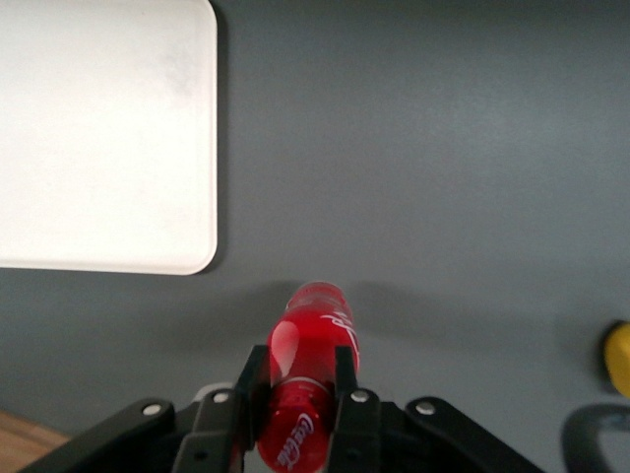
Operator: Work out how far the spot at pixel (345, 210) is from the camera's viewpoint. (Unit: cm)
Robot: 37.3
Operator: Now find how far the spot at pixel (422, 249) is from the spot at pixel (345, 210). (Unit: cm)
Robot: 8.7
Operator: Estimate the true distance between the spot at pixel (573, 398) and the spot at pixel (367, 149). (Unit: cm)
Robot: 34.2
